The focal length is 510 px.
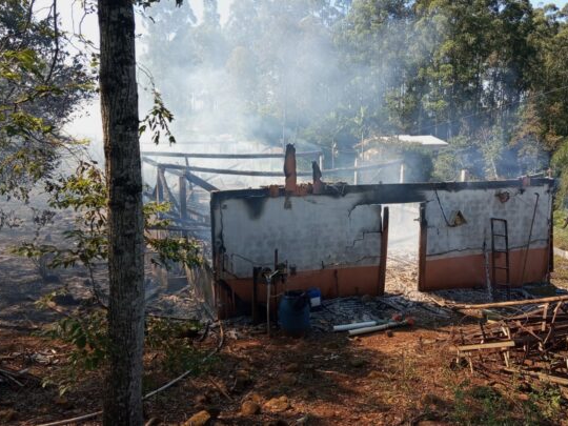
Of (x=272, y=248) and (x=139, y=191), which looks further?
(x=272, y=248)

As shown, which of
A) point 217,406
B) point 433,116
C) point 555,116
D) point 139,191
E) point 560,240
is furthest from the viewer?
point 433,116

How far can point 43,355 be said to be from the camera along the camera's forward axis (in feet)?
25.1

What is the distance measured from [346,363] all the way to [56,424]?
3.90 meters

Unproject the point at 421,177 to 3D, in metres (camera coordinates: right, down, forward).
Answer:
(6.96, -1.81, 25.56)

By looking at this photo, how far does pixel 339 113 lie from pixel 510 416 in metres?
30.7

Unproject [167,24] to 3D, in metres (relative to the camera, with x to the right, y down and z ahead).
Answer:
(-13.61, -22.14, 61.01)

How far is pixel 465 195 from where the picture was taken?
11.2 metres

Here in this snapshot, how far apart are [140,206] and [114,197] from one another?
0.20 m

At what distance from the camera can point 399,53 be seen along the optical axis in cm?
3174

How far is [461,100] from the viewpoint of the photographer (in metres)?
33.0

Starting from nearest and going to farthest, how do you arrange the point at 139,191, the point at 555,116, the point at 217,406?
1. the point at 139,191
2. the point at 217,406
3. the point at 555,116

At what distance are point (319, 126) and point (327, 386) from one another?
96.8ft

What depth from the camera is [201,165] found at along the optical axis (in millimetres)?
37139

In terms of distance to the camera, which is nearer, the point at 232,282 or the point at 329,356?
the point at 329,356

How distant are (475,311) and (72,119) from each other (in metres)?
10.2

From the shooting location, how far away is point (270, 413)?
568cm

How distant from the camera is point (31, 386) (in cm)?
632

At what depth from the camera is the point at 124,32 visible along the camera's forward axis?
11.8 ft

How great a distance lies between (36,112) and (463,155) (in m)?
22.4

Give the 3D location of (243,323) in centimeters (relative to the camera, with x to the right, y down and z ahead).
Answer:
(-74, 205, 955)

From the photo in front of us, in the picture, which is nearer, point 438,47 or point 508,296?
point 508,296

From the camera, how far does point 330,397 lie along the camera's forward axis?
6189 mm
